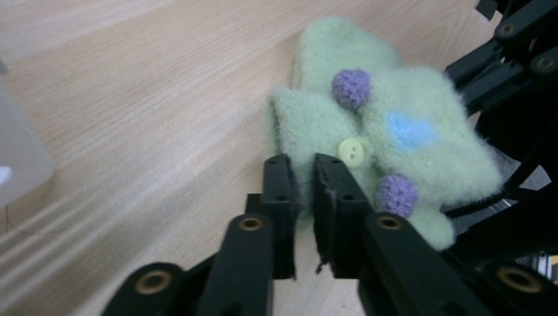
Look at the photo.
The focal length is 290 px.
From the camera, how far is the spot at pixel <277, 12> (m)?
0.190
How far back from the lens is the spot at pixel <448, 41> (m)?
0.252
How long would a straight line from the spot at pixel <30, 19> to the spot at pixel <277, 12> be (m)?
0.132
